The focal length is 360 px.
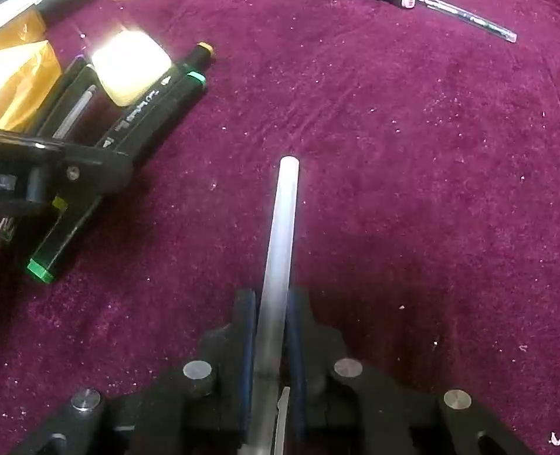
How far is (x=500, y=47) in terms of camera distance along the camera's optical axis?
217 millimetres

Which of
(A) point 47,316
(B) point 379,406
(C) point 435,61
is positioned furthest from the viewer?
(C) point 435,61

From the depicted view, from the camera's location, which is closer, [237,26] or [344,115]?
[344,115]

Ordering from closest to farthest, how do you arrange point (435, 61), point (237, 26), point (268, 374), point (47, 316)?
point (268, 374) < point (47, 316) < point (435, 61) < point (237, 26)

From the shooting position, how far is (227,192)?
0.16m

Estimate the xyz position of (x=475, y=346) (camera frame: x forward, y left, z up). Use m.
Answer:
(0.113, -0.071, -0.044)

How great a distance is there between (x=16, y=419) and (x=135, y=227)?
0.11 metres

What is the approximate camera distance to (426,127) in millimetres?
174

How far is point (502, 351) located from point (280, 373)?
0.08m

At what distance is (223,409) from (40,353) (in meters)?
0.11

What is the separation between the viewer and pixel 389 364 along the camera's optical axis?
0.375 ft

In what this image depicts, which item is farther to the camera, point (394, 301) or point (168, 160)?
point (168, 160)

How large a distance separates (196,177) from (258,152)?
33 mm

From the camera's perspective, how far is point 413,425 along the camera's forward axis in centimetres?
6.5

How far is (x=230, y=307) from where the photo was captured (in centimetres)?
13.2

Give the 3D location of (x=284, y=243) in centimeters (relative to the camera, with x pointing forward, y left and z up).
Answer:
(13.9, -0.2, -0.6)

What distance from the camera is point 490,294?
0.402 feet

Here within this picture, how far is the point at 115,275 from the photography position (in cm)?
14.3

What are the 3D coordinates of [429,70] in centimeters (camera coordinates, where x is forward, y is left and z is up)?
(20.2, -9.7, 9.9)

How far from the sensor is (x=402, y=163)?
16.2cm

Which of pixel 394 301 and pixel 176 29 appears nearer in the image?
pixel 394 301

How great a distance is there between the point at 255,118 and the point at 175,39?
13.6 cm

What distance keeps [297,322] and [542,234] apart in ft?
0.40
